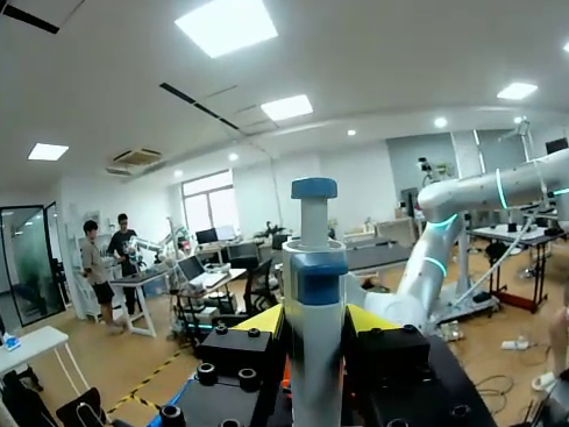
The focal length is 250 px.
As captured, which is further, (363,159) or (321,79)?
(363,159)

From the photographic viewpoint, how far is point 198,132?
3383 mm

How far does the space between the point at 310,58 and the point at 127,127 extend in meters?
2.293

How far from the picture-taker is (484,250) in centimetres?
310.9

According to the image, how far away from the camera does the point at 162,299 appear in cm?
422.4

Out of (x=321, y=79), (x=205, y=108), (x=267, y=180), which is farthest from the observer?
(x=267, y=180)

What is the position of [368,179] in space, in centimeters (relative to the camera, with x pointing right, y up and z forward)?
(178.0, 72.7, 503.5)

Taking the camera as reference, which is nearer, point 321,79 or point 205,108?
point 321,79

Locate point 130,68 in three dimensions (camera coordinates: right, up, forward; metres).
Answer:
(-1.319, 1.186, 1.493)

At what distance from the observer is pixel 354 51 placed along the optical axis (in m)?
1.915

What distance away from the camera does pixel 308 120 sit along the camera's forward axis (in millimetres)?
3767

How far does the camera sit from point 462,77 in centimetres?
223.3

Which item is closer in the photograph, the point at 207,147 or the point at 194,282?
the point at 194,282

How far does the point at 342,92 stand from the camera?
2836 millimetres

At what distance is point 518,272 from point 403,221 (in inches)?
105.50

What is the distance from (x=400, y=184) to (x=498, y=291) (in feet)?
11.623

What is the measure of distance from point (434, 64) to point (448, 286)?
2578mm

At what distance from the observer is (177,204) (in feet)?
19.957

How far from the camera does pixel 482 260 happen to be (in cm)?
299.1

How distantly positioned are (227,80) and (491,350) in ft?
10.982

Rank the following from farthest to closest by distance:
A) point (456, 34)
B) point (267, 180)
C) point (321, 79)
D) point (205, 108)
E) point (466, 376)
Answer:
point (267, 180)
point (205, 108)
point (321, 79)
point (456, 34)
point (466, 376)

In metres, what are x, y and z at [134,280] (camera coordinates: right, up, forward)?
(-1.925, -0.836, 2.634)

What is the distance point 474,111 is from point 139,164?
6197 millimetres
